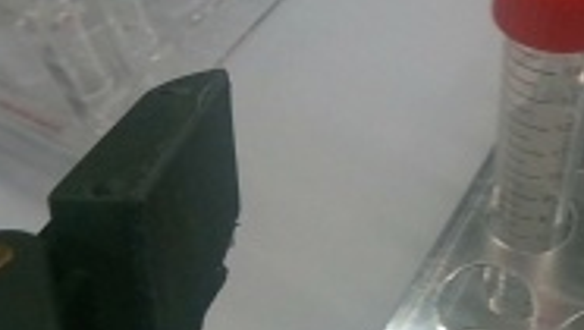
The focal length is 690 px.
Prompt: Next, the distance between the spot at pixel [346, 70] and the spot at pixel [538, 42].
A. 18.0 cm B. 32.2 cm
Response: A

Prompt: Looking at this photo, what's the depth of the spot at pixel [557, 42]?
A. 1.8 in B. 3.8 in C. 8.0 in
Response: B

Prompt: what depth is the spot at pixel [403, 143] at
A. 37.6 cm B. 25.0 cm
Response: B

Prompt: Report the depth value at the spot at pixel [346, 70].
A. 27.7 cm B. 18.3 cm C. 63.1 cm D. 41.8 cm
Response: A

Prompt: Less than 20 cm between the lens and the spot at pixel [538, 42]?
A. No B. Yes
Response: B

